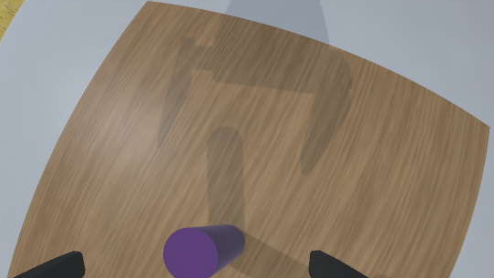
- Is pixel <229, 118> located at the right of the gripper, in this picture? Format: JSON
- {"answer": true}
- how much further does the gripper need to advance to be level with pixel <229, 118>
(Unit: centimetres) Format: JSON
- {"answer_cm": 9}
- Which of the two, pixel <434, 273> or pixel <10, 232>, is closer to the fingers of the gripper? Format: JSON
- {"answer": "pixel <434, 273>"}
- What's the depth of the cylinder located at <201, 252> in this frame, in centimetres? Format: JSON
- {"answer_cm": 10}
